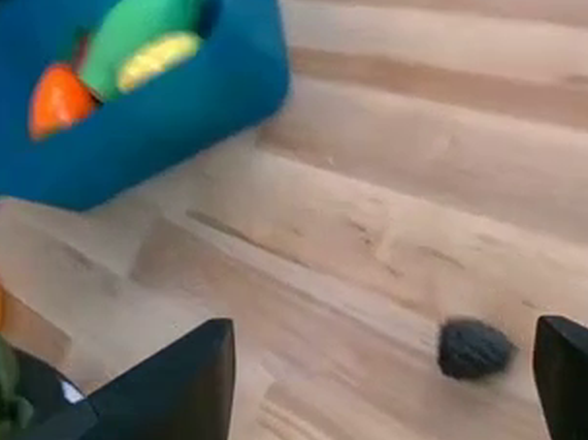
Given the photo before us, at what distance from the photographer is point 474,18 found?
0.927 ft

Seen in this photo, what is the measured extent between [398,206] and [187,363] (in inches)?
7.71

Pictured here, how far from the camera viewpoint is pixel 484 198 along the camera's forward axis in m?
0.250

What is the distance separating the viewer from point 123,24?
356 millimetres

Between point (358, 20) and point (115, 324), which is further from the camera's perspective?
point (115, 324)

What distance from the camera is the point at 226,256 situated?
316mm

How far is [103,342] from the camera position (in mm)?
344

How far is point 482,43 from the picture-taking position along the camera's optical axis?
0.276 m

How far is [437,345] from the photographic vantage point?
9.43 inches

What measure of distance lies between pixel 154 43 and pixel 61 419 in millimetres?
284

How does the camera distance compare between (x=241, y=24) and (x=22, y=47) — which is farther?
(x=22, y=47)

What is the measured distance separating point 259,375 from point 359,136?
0.119 m

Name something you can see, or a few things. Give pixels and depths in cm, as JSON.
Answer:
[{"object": "small dark berry", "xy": [474, 351], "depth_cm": 21.4}]

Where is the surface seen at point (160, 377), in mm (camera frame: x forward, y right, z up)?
(82, -17, -20)

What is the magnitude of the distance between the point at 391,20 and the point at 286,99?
66 mm

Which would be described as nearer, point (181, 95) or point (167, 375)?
point (167, 375)

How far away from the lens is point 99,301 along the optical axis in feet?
1.169

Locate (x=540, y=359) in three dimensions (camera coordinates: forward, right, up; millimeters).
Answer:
(100, 41, -23)
